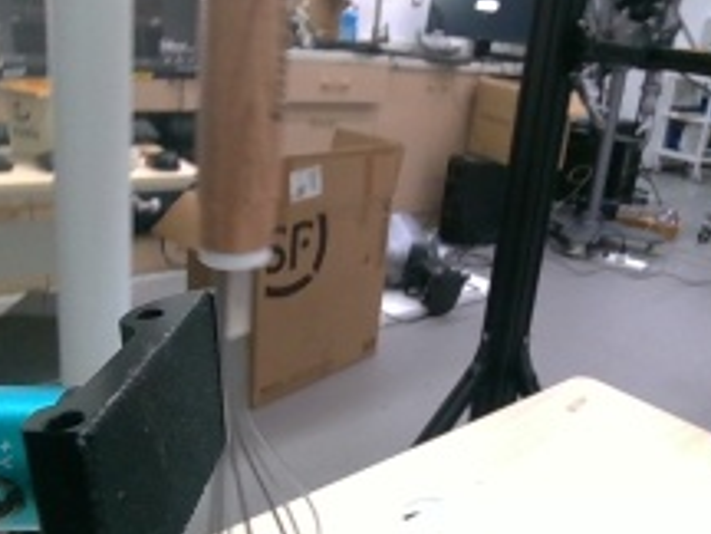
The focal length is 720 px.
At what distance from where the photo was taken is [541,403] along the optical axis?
760 mm

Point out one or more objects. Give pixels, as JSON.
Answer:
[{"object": "whisk", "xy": [238, 400]}]

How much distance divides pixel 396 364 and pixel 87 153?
2.060 metres

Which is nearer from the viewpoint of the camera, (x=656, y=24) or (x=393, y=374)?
(x=656, y=24)

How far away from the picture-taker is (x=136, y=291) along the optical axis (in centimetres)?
260.1

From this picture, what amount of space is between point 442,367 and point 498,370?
2.194ft

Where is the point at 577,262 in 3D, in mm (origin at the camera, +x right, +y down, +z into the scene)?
(1066, -23, 3360)

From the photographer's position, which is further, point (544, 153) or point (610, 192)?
point (610, 192)

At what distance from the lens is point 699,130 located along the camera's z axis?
536.3 cm

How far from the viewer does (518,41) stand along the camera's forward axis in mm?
3766

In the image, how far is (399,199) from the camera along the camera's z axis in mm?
3462

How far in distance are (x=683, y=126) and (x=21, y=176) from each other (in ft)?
17.057

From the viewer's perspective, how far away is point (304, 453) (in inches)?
68.20

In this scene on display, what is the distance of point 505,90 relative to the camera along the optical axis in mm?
3481

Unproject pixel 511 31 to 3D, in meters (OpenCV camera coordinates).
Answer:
(0.827, -1.234, 3.757)

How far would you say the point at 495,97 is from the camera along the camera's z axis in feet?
11.521

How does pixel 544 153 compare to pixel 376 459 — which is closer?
pixel 544 153

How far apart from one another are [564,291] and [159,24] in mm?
1899
